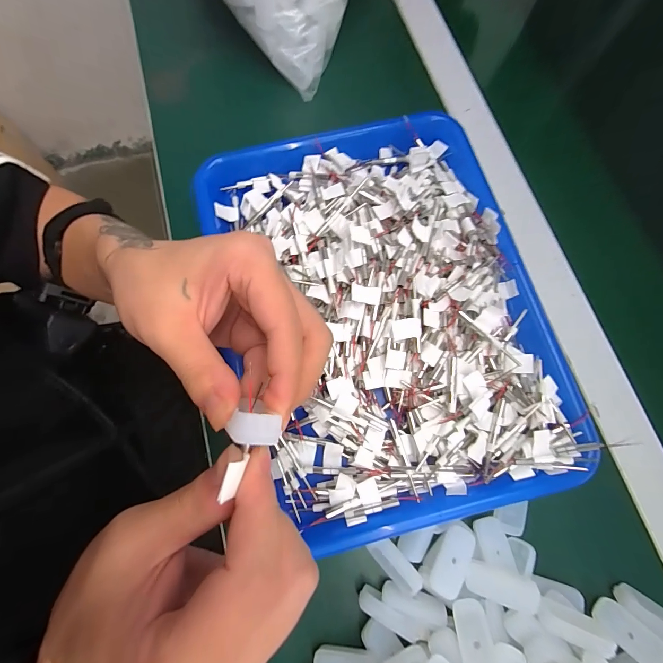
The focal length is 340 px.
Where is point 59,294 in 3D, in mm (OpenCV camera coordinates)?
(-206, -28, 261)

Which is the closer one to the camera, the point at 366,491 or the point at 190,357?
the point at 190,357

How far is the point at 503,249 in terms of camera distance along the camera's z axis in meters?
0.277

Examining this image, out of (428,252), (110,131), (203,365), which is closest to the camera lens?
(203,365)

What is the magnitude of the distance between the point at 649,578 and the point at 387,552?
185 mm

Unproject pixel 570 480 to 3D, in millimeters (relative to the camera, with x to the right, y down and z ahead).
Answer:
(164, 103, 236)

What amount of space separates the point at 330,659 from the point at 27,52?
1.235 m

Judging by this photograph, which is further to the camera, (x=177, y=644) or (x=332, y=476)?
(x=332, y=476)

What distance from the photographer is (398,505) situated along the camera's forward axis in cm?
23.9

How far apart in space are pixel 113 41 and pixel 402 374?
1.016 metres

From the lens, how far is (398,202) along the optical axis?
274mm

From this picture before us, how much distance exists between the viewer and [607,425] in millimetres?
271

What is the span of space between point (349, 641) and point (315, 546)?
0.223 ft

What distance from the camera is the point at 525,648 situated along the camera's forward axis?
211 millimetres

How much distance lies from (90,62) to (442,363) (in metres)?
1.093

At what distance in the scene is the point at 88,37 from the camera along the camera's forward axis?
767 millimetres

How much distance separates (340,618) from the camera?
238 millimetres

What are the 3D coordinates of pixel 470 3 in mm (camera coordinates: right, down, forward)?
(327, -774, 812)

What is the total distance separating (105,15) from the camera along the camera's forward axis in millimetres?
718

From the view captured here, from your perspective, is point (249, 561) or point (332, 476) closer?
point (249, 561)

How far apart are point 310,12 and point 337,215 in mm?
215

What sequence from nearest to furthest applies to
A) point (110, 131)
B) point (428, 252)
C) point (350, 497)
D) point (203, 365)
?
point (203, 365) < point (350, 497) < point (428, 252) < point (110, 131)

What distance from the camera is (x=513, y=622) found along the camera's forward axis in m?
0.219
